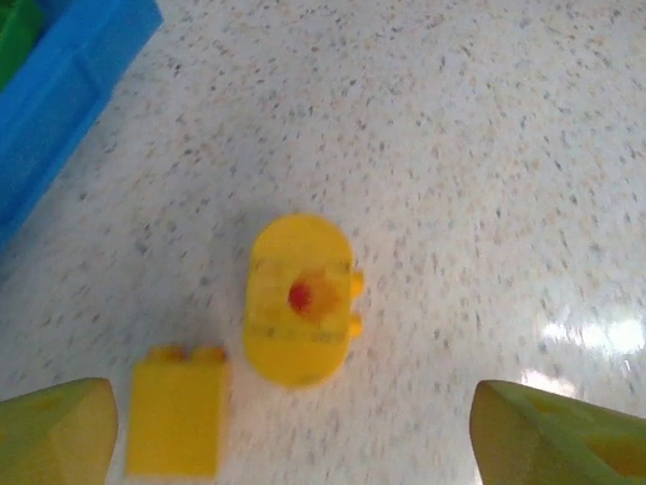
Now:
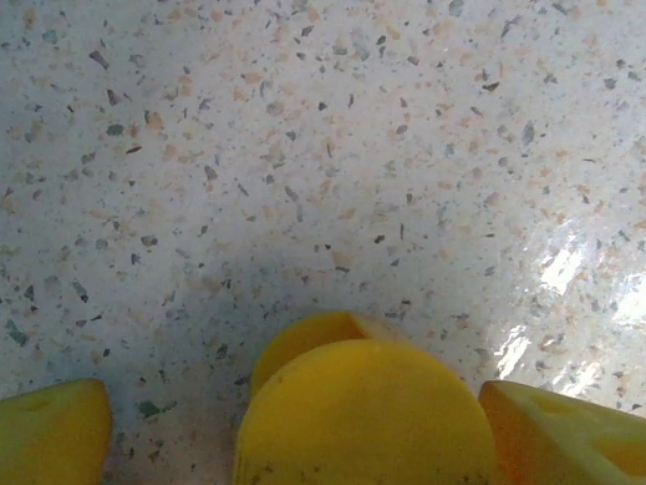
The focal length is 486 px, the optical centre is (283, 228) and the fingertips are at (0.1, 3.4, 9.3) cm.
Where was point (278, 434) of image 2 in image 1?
[266, 248]
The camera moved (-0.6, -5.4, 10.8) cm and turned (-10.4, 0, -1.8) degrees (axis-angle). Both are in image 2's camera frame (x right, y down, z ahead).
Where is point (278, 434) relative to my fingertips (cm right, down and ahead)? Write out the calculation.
Match in image 1: (266, 248)
Lens distortion: small
Corrected for the turn = (266, 248) rotated by (10.4, 0, 1.8) degrees = (267, 159)
Shift in y = 159 - 434 = -275 px
Pixels from centre = 159 - 228 = -69 px
Depth = (focal length * move down - pixels from centre * move ahead) / shift = (486 * (-5.4) - (-69) * 10.8) / (-275) = (-2624.4 - (-745.2)) / (-275) = -1879.2 / (-275) = 6.8 cm
Right of the camera = (x - centre x) * depth / focal length = (278 - 283) * 6.8 / 486 = -0.1 cm
Down from the camera = (y - centre y) * depth / focal length = (434 - 228) * 6.8 / 486 = 2.9 cm
From the fingertips = (right, down, depth) - fingertips = (-0.1, 2.9, 6.8) - (0.1, 3.4, 9.3) = (-0.2, -0.5, -2.5) cm
Between the fingers? maybe
